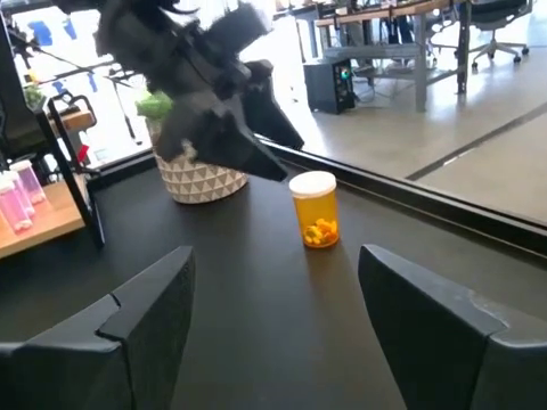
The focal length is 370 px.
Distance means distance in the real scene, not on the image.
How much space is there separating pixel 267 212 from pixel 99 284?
21.1 centimetres

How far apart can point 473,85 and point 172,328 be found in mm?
3829

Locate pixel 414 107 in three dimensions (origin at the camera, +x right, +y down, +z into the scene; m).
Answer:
(1.161, -0.809, 3.134)

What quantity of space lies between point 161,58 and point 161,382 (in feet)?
0.93

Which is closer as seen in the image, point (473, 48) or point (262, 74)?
point (262, 74)

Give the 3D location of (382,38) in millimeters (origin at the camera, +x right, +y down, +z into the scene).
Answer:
(889, -1373, 3081)

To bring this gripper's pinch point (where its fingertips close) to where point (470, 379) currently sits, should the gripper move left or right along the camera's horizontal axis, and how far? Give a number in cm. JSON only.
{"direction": "right", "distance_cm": 3.0}

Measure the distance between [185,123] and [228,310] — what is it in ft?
0.54

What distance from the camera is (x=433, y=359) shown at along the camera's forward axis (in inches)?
2.91

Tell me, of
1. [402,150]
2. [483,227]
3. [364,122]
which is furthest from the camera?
[364,122]

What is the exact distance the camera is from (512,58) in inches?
149.66

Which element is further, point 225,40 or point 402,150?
point 402,150

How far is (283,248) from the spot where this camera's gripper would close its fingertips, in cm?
28.1

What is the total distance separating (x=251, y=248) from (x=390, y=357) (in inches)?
12.33

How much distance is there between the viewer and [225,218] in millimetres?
472

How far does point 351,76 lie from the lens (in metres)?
3.30

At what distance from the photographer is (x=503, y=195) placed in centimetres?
179.9

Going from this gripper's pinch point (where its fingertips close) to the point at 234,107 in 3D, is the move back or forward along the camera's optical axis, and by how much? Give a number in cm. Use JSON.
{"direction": "forward", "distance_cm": 17.4}

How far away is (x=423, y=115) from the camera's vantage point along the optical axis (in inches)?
115.52

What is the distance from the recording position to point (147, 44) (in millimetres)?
298

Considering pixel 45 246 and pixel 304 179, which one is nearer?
pixel 304 179

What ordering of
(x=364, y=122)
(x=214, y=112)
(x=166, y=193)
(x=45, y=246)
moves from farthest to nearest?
(x=364, y=122), (x=166, y=193), (x=45, y=246), (x=214, y=112)

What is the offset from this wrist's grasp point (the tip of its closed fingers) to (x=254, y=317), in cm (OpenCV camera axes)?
(-2.0, 7.5, 19.9)

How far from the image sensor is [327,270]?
0.35 meters

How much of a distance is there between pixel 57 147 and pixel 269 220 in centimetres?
25.9

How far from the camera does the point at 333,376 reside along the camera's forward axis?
0.25 m

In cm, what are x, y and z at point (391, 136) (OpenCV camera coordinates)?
(84.2, -49.6, 271.2)
